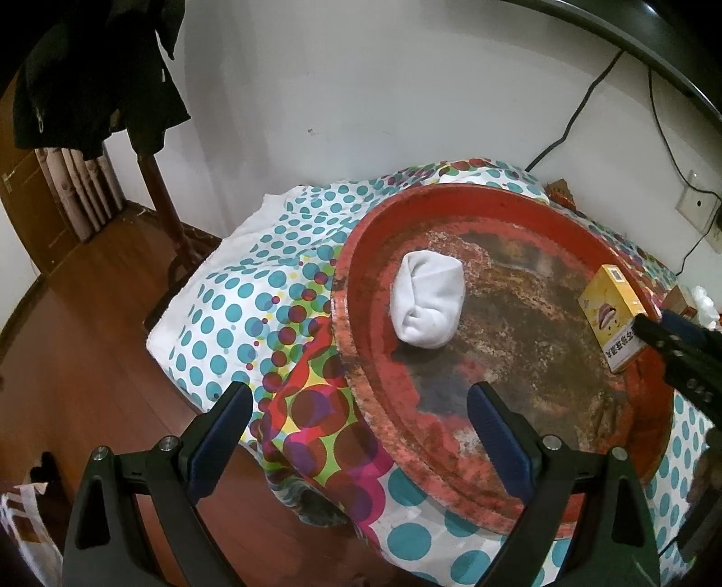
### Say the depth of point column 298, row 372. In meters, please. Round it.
0.18 m

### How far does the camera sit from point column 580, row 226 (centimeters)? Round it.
24 cm

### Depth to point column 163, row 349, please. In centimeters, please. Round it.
34 cm

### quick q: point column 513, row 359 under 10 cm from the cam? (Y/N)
N

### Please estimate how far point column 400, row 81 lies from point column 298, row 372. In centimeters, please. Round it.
48 cm

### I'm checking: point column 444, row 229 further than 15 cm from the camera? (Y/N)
Y

